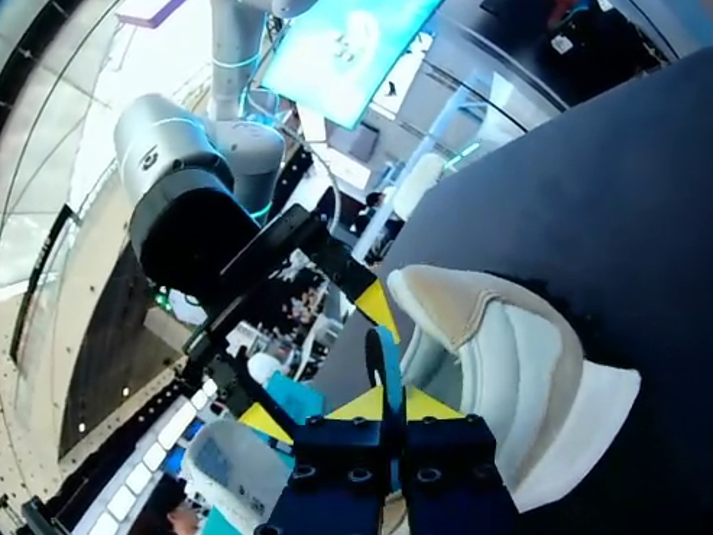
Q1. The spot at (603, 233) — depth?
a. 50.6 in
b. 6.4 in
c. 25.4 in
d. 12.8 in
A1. b. 6.4 in

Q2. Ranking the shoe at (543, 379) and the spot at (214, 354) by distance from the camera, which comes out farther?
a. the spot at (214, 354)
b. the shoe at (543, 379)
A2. a. the spot at (214, 354)

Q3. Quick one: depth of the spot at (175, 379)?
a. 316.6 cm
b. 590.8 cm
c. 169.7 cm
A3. b. 590.8 cm

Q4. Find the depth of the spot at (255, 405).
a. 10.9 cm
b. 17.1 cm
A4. b. 17.1 cm

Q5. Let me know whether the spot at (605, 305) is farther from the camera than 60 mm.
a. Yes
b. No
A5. a. Yes

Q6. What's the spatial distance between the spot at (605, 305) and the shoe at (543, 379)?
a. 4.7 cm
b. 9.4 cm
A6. b. 9.4 cm

